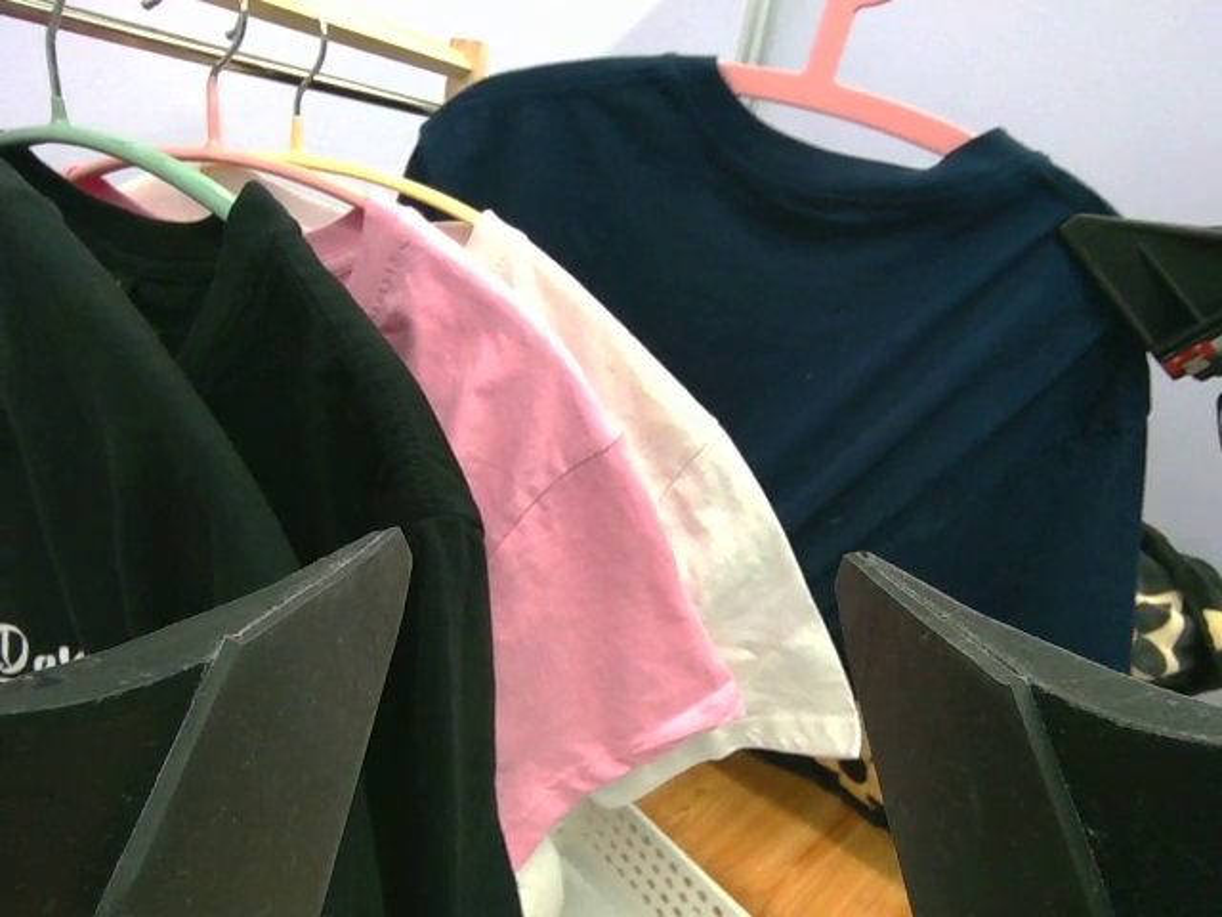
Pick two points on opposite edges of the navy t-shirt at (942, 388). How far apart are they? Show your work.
Real span ~ 41.2 cm
Endpoints: (636, 59), (1133, 594)
Span in the image = sqrt((1133 - 636)**2 + (594 - 59)**2) = 730 px
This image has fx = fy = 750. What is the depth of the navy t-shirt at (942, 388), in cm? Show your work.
Distance = focal length * real span / span in the image = 750 * 41.2 / 730 = 42.3 cm
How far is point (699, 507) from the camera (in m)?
0.405
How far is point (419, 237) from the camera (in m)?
0.324
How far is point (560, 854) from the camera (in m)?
0.558
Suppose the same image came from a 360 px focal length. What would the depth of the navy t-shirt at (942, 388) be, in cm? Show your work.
Distance = focal length * real span / span in the image = 360 * 41.2 / 730 = 20.3 cm
